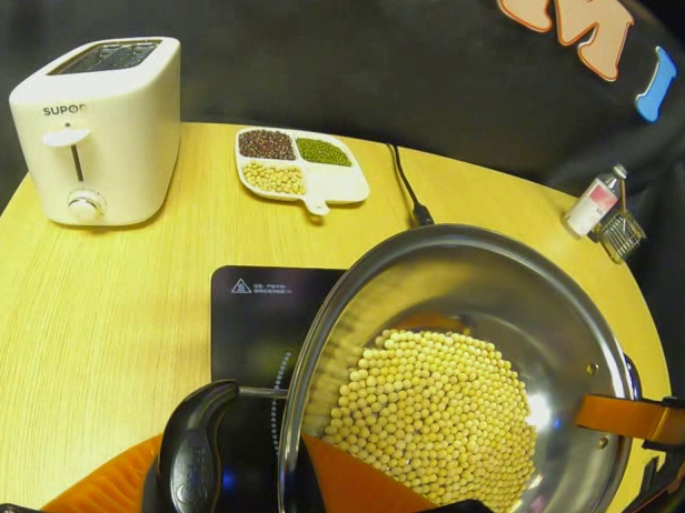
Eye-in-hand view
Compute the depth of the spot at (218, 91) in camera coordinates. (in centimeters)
40.4
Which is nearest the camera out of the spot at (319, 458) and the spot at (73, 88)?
spot at (319, 458)
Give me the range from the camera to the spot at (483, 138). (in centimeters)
55.8
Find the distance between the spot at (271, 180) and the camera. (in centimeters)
36.3
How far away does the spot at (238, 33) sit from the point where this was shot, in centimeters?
34.6
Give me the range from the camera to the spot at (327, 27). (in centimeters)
36.5
